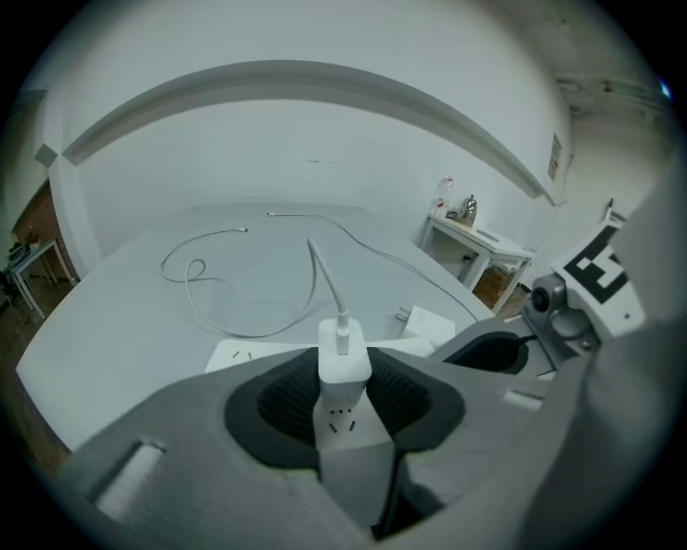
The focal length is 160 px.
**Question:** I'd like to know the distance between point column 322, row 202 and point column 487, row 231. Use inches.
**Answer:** 53.9in.

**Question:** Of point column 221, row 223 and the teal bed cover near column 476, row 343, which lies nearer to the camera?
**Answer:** I can't spot any teal bed cover.

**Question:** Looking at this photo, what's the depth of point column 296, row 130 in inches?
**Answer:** 27.8in.

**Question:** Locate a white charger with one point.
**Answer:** column 345, row 363

